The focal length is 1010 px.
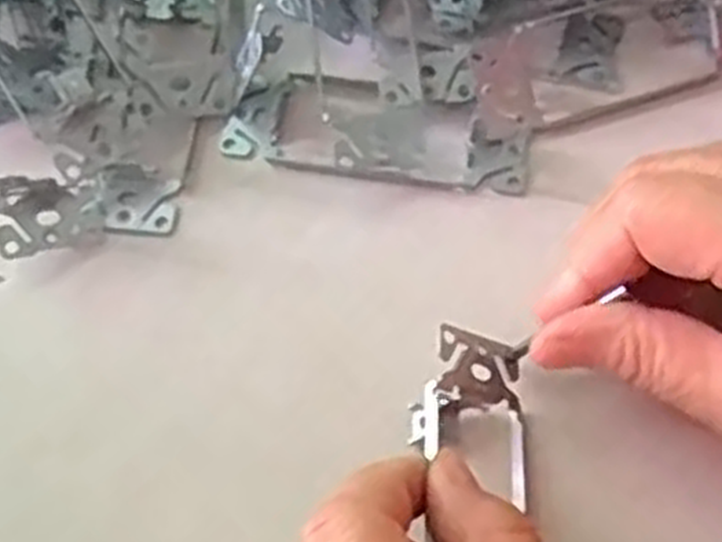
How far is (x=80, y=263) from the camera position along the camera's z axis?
0.340 m

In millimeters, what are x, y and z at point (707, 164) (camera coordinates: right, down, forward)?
(95, -29, 273)

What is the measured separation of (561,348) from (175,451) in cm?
12.1

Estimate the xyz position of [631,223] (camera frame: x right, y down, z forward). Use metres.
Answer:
(0.071, -0.013, 0.265)

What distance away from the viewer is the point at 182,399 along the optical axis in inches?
12.52

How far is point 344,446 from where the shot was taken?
31.2 cm

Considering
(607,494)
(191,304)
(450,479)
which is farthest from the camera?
(191,304)

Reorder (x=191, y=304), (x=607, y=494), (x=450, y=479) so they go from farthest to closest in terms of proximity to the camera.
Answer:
(x=191, y=304) → (x=607, y=494) → (x=450, y=479)

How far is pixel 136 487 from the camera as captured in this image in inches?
12.09

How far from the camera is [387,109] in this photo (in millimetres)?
349

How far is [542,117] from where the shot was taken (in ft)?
1.157

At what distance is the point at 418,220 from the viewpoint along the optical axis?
339 mm

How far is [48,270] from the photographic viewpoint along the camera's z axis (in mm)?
339

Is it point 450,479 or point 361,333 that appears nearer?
point 450,479

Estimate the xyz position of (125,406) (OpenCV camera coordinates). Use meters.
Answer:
(-0.073, 0.042, 0.318)

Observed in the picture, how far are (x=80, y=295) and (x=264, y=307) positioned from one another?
6.1 centimetres

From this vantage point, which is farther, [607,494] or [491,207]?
[491,207]

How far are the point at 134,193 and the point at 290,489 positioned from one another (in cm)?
11.6

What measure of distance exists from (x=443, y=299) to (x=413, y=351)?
0.067ft

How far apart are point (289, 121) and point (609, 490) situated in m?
0.165

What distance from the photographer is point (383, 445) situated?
12.31 inches

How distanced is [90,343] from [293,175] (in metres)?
0.087

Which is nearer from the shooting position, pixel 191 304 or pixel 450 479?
pixel 450 479
